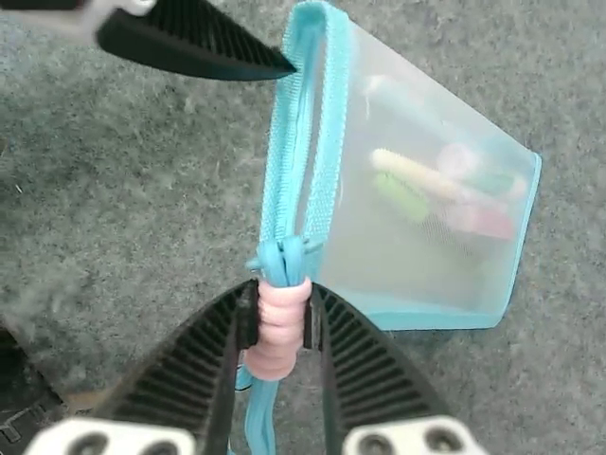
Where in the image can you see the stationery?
(425, 186)

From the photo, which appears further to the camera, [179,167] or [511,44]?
[511,44]

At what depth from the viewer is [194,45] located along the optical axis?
0.153m

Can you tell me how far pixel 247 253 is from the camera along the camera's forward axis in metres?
0.268

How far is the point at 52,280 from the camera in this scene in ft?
0.800

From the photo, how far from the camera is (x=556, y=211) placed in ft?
1.045

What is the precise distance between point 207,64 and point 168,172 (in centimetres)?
11.5

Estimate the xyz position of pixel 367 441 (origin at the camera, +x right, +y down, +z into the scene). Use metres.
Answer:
(0.010, 0.038, 0.076)

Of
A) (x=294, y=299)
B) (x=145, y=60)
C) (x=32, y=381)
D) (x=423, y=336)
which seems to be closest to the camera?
(x=294, y=299)

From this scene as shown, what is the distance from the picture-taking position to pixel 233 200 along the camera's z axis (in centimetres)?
26.7

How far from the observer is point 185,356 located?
9.6 centimetres

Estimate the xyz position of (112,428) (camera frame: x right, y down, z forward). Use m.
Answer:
(-0.034, 0.035, 0.074)

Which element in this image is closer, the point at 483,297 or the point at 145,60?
the point at 145,60

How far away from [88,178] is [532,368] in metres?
0.322

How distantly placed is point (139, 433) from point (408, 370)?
5.4 centimetres

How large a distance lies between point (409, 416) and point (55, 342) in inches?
9.13

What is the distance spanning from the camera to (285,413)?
0.269m

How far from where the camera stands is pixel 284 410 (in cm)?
26.9
